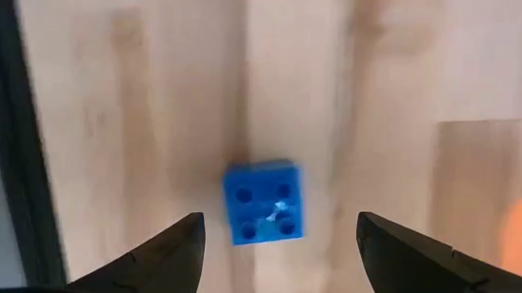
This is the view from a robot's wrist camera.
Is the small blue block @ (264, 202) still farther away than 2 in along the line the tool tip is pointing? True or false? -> false
